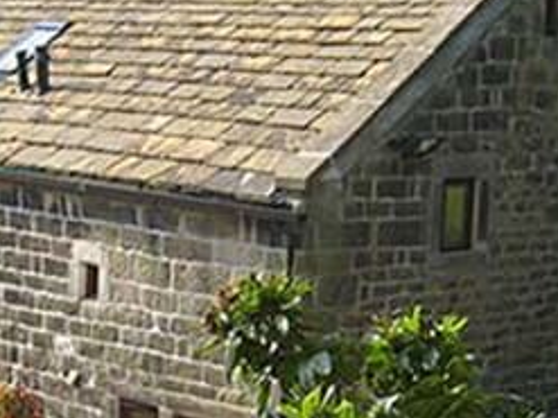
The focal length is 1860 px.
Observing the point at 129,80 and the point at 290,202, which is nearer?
the point at 290,202

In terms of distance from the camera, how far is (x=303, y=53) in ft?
57.2

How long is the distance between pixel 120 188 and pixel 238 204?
1.44m

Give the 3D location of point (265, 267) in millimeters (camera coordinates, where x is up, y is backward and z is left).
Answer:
(-491, -15634, 114)

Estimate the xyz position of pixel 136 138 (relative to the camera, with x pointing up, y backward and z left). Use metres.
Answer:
(0.65, -17.17, 1.31)

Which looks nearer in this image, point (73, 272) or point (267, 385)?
point (267, 385)

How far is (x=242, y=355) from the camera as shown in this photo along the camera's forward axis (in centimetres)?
747

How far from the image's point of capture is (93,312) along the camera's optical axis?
1729 centimetres

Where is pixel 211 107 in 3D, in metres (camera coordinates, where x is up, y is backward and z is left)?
(0.93, -17.11, 0.62)

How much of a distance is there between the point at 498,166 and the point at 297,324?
1003 centimetres

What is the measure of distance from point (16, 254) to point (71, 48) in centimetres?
260

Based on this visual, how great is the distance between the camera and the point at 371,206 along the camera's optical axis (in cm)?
1606

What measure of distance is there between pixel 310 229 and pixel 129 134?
2.60m

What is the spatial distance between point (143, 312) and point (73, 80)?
10.1ft

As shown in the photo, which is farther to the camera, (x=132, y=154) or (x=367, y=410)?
(x=132, y=154)

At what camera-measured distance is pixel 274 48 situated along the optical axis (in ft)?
58.2

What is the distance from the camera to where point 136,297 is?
16879 millimetres

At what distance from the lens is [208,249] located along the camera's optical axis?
16.1 meters

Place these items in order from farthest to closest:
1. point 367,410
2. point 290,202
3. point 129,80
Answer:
point 129,80, point 290,202, point 367,410

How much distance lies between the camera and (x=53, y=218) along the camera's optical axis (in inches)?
689

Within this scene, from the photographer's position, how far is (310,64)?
1720cm

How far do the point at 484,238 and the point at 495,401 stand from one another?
33.2 feet

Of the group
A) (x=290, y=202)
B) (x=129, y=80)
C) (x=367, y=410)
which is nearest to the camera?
(x=367, y=410)
